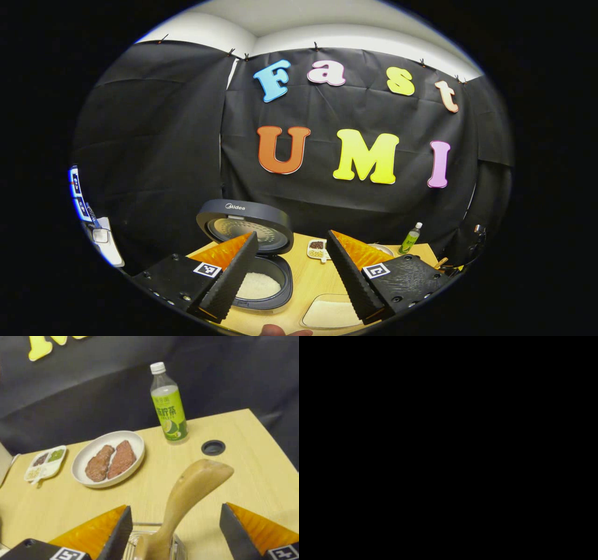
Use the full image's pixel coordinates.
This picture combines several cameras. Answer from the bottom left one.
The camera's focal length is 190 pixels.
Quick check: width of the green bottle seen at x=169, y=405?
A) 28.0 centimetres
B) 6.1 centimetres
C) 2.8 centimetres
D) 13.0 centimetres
B)
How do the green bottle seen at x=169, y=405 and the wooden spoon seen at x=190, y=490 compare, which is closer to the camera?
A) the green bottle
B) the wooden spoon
B)
